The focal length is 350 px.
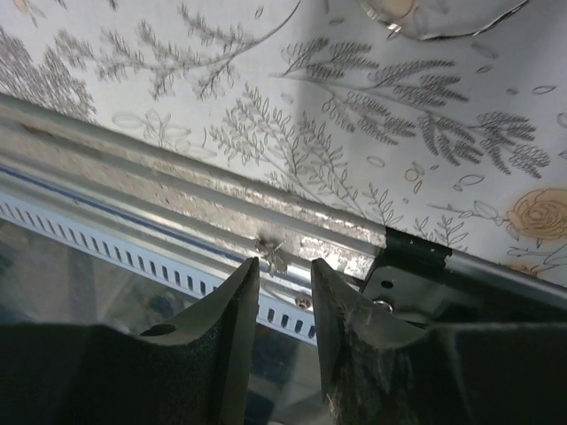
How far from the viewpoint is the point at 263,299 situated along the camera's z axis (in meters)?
0.250

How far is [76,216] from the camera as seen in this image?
0.866 feet

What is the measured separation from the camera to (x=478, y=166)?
0.139m

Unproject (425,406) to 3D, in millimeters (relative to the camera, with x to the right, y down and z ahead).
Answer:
(14, 19, 35)

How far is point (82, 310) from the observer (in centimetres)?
39.2

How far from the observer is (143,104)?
0.177 metres

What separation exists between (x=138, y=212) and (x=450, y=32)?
0.206 metres

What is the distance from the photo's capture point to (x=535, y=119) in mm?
122

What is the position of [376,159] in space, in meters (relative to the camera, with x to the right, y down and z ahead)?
(0.039, -0.025, 0.153)

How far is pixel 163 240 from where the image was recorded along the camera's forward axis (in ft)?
0.813

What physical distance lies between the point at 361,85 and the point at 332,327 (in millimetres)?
97

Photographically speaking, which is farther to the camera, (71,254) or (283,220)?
(71,254)

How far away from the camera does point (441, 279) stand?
0.574ft

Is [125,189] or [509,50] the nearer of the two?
[509,50]

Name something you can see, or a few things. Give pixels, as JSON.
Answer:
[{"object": "clear bangle", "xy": [443, 22]}]

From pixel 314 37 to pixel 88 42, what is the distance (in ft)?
0.370

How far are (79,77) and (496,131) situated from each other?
0.198m

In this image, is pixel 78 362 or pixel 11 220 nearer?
pixel 78 362
